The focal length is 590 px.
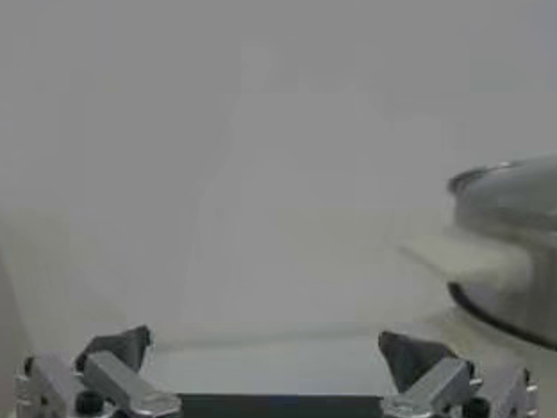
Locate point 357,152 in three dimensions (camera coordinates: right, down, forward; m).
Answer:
(0.091, -0.065, 0.686)

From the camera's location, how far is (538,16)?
26.40 inches

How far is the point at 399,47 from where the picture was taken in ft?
2.192

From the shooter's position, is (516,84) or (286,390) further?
(516,84)

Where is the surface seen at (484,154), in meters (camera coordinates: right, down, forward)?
(0.239, -0.064, 0.696)

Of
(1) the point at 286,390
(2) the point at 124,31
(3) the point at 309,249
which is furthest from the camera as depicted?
(3) the point at 309,249

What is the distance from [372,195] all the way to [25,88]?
41.8cm

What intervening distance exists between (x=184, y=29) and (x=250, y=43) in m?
0.076

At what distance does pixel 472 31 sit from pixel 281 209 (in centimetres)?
29.5

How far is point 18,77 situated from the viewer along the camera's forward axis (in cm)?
64.8

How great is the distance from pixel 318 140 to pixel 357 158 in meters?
0.050

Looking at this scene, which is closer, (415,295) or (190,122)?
(190,122)

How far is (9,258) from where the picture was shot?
682 mm

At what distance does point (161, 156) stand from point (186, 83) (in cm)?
8.8

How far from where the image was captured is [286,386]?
604mm

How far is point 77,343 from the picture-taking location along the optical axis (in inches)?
27.80

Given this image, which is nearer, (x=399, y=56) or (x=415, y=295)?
(x=399, y=56)

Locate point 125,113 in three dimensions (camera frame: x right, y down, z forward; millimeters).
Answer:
(-176, -109, 662)

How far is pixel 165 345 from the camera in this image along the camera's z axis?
27.84 inches

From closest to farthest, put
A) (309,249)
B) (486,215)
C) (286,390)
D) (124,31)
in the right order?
1. (486,215)
2. (286,390)
3. (124,31)
4. (309,249)

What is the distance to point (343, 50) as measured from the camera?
665mm

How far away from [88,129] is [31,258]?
0.555ft

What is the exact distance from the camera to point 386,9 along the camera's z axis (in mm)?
660
